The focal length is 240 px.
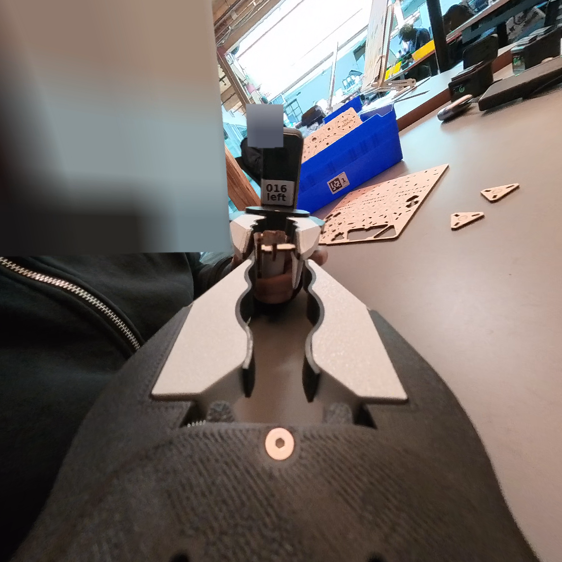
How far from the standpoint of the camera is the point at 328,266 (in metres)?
0.320

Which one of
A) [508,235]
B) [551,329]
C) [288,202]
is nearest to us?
[551,329]

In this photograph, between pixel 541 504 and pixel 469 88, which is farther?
pixel 469 88

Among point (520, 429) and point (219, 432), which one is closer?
point (219, 432)

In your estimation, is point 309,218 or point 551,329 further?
point 309,218

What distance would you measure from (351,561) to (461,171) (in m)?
0.415

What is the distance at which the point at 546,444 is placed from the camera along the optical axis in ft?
0.339

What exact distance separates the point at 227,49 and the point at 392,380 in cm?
661.8

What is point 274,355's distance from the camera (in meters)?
0.243

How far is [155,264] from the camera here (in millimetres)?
256

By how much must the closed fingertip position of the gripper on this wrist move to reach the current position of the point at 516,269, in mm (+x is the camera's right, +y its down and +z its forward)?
(172, 6, 20)

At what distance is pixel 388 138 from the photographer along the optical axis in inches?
17.86

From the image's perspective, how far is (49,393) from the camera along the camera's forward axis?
0.425 feet

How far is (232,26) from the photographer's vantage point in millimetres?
4477

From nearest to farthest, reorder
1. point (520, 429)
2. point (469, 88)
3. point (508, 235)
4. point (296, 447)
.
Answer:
1. point (296, 447)
2. point (520, 429)
3. point (508, 235)
4. point (469, 88)

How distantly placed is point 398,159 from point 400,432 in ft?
1.801

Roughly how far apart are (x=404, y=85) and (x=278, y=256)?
129.1 centimetres

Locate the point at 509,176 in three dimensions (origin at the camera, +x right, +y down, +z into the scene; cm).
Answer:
(24.8, -11.4, 25.7)

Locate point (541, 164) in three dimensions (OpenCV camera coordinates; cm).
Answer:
(27.0, -12.1, 24.4)

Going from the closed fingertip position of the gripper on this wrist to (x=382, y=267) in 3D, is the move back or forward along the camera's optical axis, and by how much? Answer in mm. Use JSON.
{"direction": "forward", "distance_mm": 104}

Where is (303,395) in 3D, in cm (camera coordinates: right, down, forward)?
(1.8, 9.2, 18.8)

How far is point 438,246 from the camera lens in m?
0.235

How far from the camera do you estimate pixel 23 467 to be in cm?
11.5

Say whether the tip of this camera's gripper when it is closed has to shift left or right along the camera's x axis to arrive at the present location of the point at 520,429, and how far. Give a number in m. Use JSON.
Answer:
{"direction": "right", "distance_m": 0.113}

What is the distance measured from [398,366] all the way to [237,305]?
2.36 inches

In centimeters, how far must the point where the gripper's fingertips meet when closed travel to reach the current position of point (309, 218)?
11.3

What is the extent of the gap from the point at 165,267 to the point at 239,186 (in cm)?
178.2
